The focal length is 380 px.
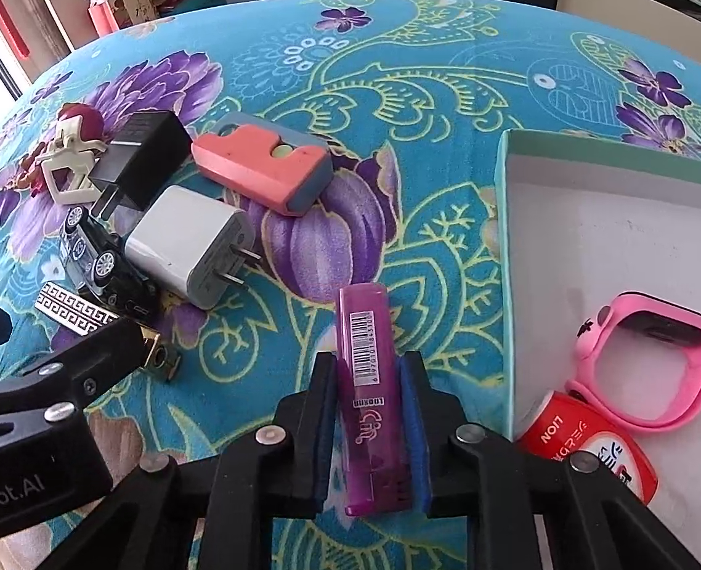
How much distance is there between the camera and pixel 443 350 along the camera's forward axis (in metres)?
0.130

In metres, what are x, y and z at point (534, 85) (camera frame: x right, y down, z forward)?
(0.112, -0.121, 0.188)

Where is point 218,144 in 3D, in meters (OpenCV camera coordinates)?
(-0.065, -0.068, 0.168)

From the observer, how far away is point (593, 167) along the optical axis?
0.138 m

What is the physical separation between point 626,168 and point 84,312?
248 millimetres

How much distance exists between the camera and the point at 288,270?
0.509ft

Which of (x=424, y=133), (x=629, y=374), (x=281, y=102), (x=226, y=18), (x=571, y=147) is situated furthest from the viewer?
(x=226, y=18)

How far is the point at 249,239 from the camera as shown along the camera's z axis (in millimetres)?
158

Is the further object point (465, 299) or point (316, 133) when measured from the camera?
point (316, 133)

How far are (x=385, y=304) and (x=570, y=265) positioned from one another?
0.078 m

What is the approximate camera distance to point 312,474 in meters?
0.071

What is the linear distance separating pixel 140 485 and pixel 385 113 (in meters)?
0.196

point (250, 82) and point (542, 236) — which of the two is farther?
point (250, 82)

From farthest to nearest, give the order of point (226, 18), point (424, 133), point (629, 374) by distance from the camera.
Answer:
point (226, 18)
point (424, 133)
point (629, 374)

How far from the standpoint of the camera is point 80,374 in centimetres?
8.5

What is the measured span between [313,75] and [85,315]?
0.614 feet

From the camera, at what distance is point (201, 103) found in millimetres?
217

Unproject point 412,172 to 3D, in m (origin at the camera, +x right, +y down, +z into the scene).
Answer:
(0.029, -0.052, 0.169)

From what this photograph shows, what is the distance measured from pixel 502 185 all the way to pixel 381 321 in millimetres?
66

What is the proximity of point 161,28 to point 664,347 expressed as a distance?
1.626 feet

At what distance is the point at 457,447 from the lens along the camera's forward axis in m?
0.074

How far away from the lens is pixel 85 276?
130mm

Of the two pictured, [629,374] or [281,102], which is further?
[281,102]
